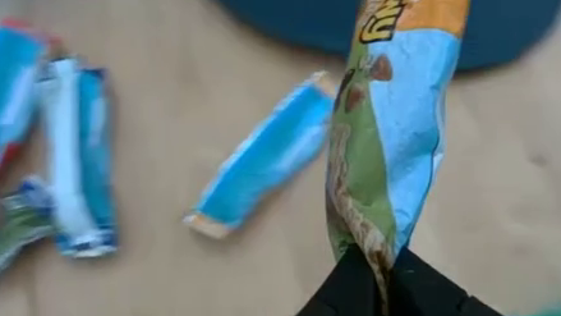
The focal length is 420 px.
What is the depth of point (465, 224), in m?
0.275
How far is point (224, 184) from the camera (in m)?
0.246
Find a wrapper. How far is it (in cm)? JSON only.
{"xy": [390, 104], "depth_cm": 10.0}
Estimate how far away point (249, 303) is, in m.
0.238
